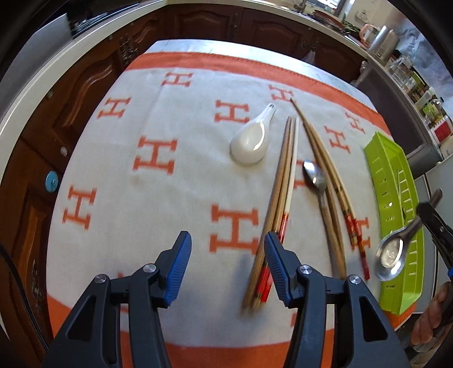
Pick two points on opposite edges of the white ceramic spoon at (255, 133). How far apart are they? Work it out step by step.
Real size ≈ 3.6 cm
Endpoints: (246, 123), (267, 147)
Size in pixels = √((267 - 246)² + (147 - 123)²) = 32 px
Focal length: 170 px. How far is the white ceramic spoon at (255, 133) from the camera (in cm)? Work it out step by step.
Distance = focal length · real size / size in pixels = 170 · 3.6 / 32 = 19.1 cm
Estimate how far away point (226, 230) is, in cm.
15.9
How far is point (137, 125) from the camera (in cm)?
18.8
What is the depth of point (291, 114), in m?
0.232
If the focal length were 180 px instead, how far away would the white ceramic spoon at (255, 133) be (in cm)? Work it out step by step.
Distance = focal length · real size / size in pixels = 180 · 3.6 / 32 = 20.2 cm
